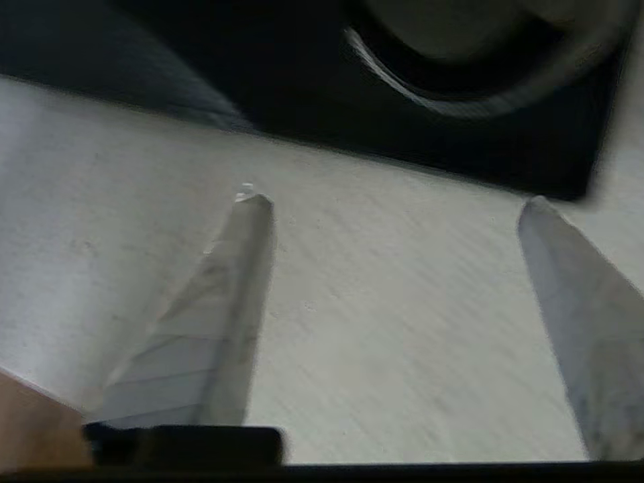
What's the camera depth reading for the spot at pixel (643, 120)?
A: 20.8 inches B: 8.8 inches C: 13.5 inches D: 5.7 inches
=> D
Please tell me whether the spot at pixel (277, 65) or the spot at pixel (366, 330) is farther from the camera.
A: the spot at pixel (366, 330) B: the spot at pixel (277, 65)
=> B
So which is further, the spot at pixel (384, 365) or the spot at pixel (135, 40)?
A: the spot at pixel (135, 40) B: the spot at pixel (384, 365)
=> A
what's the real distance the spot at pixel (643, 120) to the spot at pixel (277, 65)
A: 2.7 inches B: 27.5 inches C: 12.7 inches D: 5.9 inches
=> D
